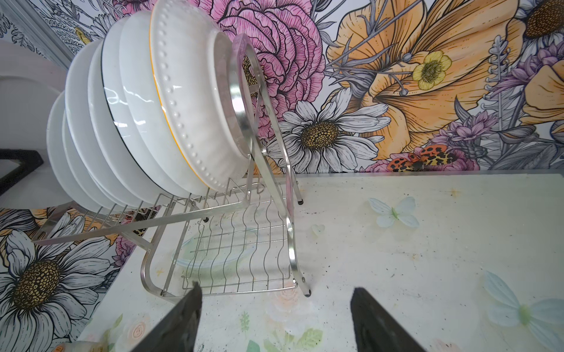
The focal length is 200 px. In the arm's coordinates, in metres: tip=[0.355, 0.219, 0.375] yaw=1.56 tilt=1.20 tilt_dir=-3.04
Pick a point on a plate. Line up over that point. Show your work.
Plate: pixel (138, 81)
Spot straight below the gripper: below the image
Offset right in the image ≈ -0.094 m
Offset up in the image ≈ 0.141 m
Image right, in the arm's axes = (cos(yaw), sin(yaw)) = (cos(1.56), sin(1.56)) = (0.011, 1.000)
Image up, in the arm's axes = (-sin(yaw), cos(yaw)) = (-1.000, 0.011)
Move = offset right × image right + offset up × image up = -0.094 × (0.011, 1.000) + 0.141 × (-1.000, 0.011) = (-0.142, -0.092) m
New position = tip + move = (0.355, 0.219) + (-0.142, -0.092) = (0.213, 0.127) m
Distance to move = √((-0.142)² + (-0.092)²) = 0.169 m
Lined up to begin with (within 0.02 m)? 0.169 ≥ 0.02, so no
